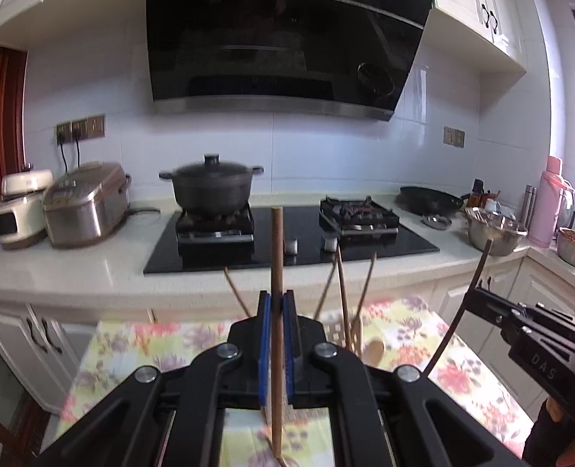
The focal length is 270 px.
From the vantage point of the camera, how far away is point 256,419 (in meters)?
0.333

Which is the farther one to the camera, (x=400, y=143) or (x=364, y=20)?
(x=400, y=143)

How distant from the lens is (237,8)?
54.9cm

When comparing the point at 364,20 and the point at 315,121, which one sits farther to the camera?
the point at 315,121

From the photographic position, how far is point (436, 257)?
0.665m

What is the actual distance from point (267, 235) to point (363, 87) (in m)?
0.641

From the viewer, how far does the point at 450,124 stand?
113.2cm

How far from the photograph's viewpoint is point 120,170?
2.442 feet

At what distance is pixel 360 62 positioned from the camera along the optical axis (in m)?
0.754

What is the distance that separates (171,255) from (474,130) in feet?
5.335

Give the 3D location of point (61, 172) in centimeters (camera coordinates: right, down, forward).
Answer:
(-96.0, -26.5, 80.2)

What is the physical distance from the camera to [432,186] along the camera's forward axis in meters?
1.246

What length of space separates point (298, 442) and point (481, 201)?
1.190 metres

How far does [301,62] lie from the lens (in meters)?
0.734

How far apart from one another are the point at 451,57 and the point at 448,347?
4.604ft

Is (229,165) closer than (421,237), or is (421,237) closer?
(229,165)

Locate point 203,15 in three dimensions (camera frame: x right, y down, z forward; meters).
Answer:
(-0.235, -0.631, 0.542)
